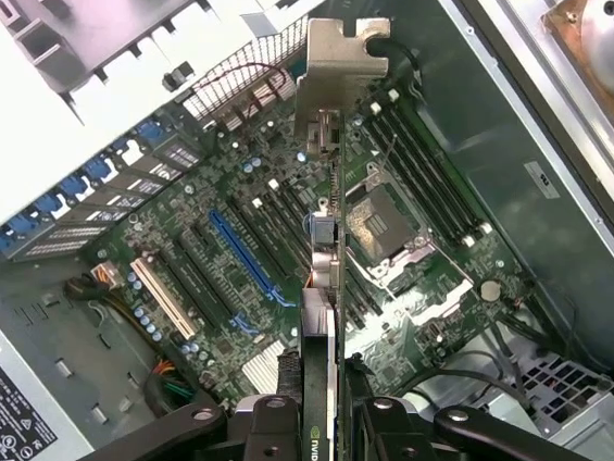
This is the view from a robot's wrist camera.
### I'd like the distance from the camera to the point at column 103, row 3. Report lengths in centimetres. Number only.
40.3

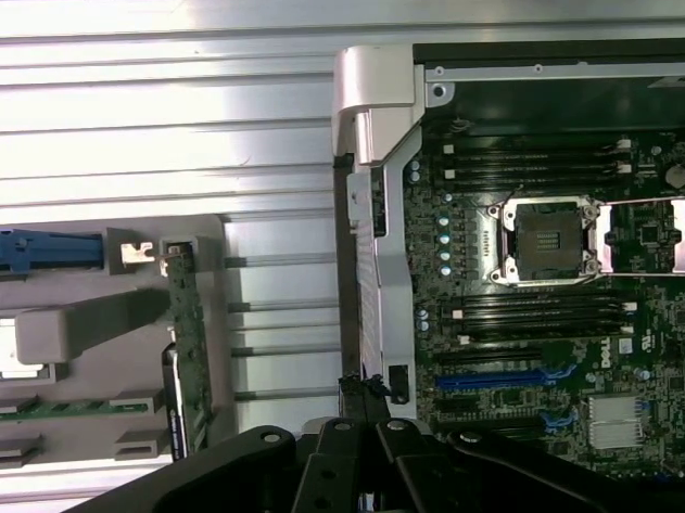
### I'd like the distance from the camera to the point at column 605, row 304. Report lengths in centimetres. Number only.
36.5

